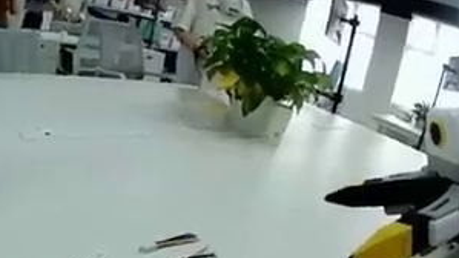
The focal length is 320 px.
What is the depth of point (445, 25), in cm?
402.8
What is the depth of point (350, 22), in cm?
208.5
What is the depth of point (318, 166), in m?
0.798
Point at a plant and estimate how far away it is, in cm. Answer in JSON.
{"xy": [257, 66], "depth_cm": 84.5}
